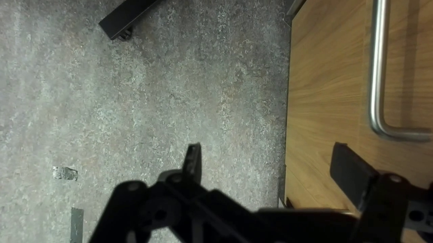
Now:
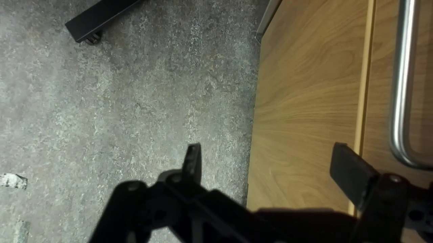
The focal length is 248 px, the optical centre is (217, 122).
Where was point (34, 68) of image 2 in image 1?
[72, 67]
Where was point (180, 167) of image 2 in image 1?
[216, 153]
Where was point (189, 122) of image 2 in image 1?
[222, 109]
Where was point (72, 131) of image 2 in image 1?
[113, 124]
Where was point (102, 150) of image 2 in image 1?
[142, 141]
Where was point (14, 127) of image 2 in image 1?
[61, 124]
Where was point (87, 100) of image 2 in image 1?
[124, 94]
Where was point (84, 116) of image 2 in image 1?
[122, 110]
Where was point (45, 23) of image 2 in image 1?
[79, 24]
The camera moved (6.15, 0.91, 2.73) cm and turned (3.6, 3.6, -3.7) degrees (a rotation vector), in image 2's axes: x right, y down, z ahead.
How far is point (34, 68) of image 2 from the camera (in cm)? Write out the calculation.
Match in image 1: (72, 67)
Lens distortion: small
Without the rotation = (72, 67) rotated by (-3.6, -3.6, 3.7) degrees = (56, 71)
Disparity in x = 56 - 34 = 22 px
Pixels from centre = 56 - 217 = -161 px
Depth = (focal length × move right - pixels from centre × move ahead) / disparity = (248 × 6.15 - (-161) × 2.73) / 22 = (1525.2 - (-439.53)) / 22 = 1964.73 / 22 = 89.3 cm
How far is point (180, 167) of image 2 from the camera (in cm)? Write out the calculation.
Match in image 1: (216, 153)
Lens distortion: small
Without the rotation = (216, 153) rotated by (-3.6, -3.6, 3.7) degrees = (198, 168)
Disparity in x = 198 - 180 = 18 px
Pixels from centre = 198 - 217 = -19 px
Depth = (focal length × move right - pixels from centre × move ahead) / disparity = (248 × 6.15 - (-19) × 2.73) / 18 = (1525.2 - (-51.87)) / 18 = 1577.07 / 18 = 87.6 cm
